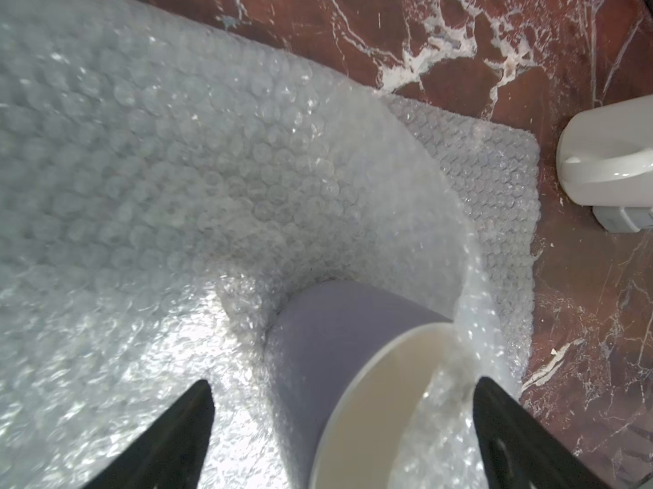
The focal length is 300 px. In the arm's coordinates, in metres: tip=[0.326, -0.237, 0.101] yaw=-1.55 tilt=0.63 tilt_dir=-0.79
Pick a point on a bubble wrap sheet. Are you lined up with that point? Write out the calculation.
Bubble wrap sheet: pixel (158, 173)
Spot straight below the gripper: (340, 387)
Offset right in the image: about -0.054 m
Offset up in the image: about 0.069 m
Image right, in the arm's axes = (cos(yaw), sin(yaw)) = (cos(-1.55), sin(-1.55)) = (0.021, -1.000)
Image up, in the arm's axes = (-sin(yaw), cos(yaw)) = (1.000, 0.021)
Move = offset right * image right + offset up * image up = -0.054 * (0.021, -1.000) + 0.069 * (1.000, 0.021) = (0.068, 0.055) m
Goal = tip + move = (0.326, -0.237) + (0.068, 0.055) = (0.394, -0.182) m
Length of the move = sqrt(0.068^2 + 0.055^2) = 0.087 m
Lined up (within 0.02 m)? 0.087 >= 0.02, so no
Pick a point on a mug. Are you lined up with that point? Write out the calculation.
Mug: pixel (638, 149)
Spot straight below the gripper: (340, 387)
Offset right in the image: about 0.252 m
Offset up in the image: about 0.094 m
Image right, in the arm's axes = (cos(yaw), sin(yaw)) = (cos(-1.55), sin(-1.55)) = (0.021, -1.000)
Image up, in the arm's axes = (-sin(yaw), cos(yaw)) = (1.000, 0.021)
Move = offset right * image right + offset up * image up = 0.252 * (0.021, -1.000) + 0.094 * (1.000, 0.021) = (0.099, -0.250) m
Goal = tip + move = (0.326, -0.237) + (0.099, -0.250) = (0.425, -0.487) m
Length of the move = sqrt(0.099^2 + (-0.250)^2) = 0.269 m
Lined up (within 0.02 m)? 0.269 >= 0.02, so no
